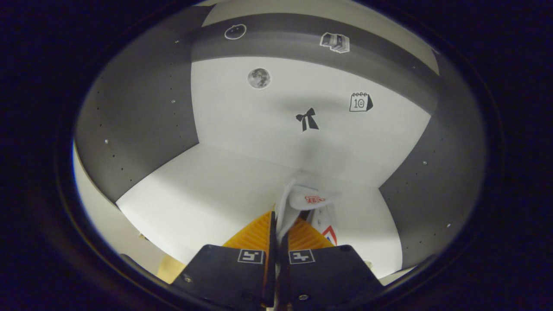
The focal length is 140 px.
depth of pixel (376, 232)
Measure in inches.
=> 6.4
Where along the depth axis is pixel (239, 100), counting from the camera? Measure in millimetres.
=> 221
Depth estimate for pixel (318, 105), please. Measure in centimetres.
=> 19.7
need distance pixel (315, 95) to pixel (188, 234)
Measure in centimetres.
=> 28.7
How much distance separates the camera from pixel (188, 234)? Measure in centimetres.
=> 12.1
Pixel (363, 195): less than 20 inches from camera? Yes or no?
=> yes
